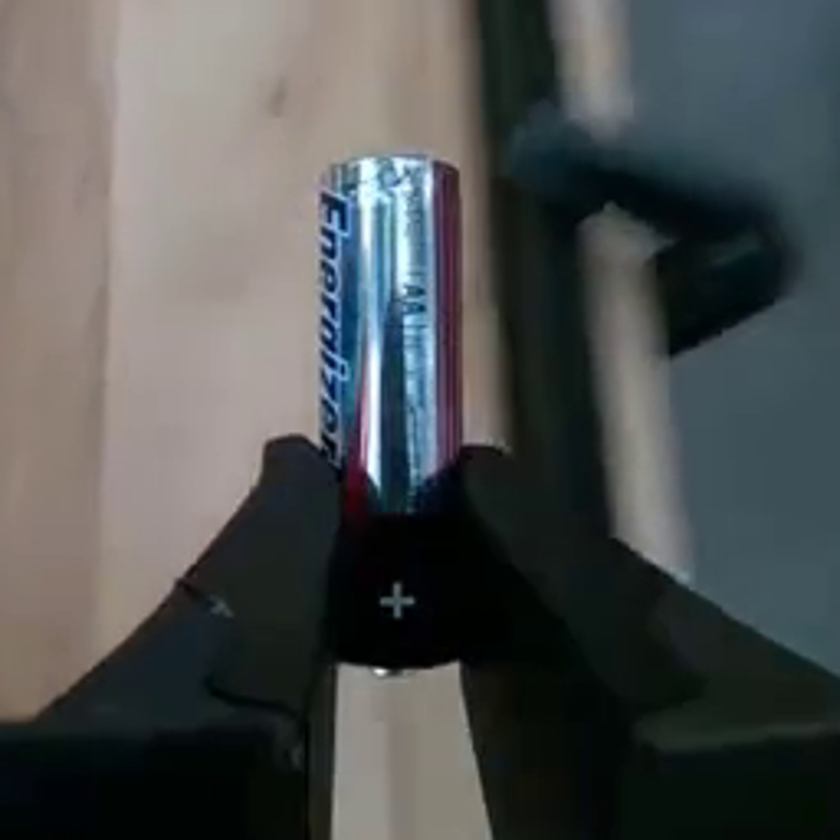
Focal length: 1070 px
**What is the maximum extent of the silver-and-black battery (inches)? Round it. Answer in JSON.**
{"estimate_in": 2}

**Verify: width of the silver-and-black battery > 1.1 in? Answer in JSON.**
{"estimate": false}

